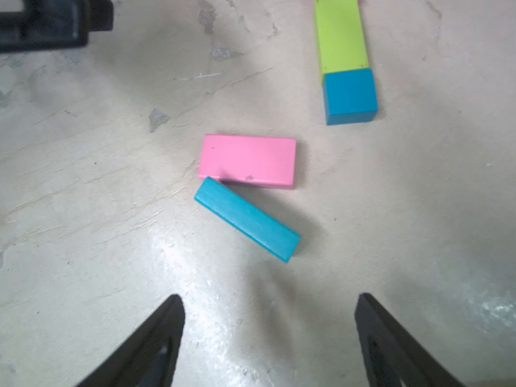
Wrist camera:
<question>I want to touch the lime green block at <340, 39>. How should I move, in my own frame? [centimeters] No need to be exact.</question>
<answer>5 cm to the right; 10 cm up; 12 cm forward</answer>
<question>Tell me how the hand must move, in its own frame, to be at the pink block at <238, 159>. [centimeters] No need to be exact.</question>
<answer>2 cm to the left; 3 cm up; 7 cm forward</answer>
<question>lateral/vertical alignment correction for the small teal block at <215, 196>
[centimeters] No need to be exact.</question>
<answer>3 cm to the left; 2 cm up</answer>
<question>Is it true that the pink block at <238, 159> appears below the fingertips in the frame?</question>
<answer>no</answer>
